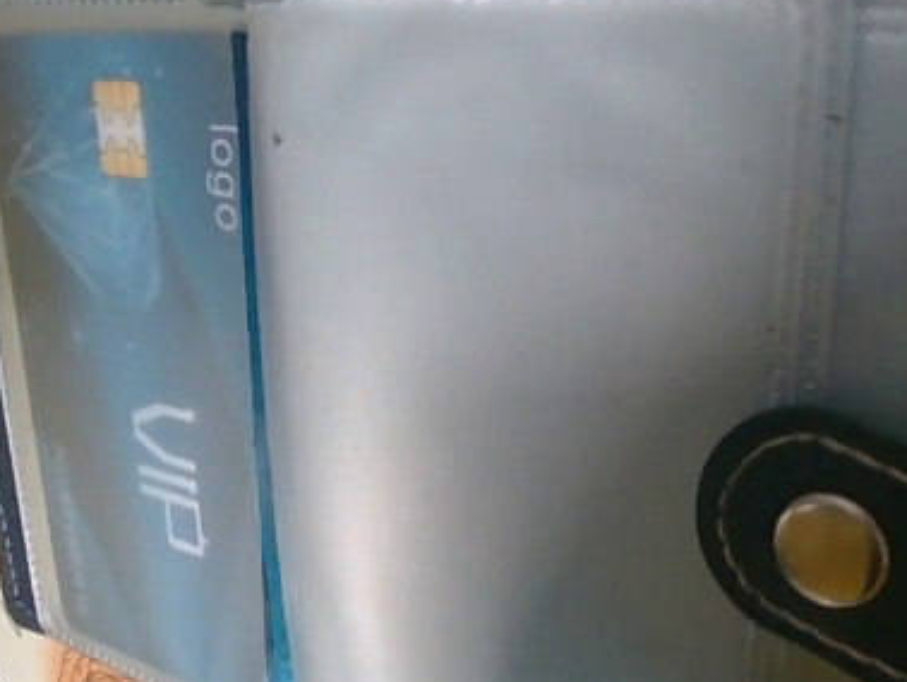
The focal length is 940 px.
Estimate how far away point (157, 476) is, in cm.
12.1
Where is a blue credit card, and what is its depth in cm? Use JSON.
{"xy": [118, 133], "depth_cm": 10.8}
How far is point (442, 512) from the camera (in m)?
0.096
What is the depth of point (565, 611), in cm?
9.4
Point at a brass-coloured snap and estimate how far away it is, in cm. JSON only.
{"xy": [833, 551], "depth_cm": 7.1}
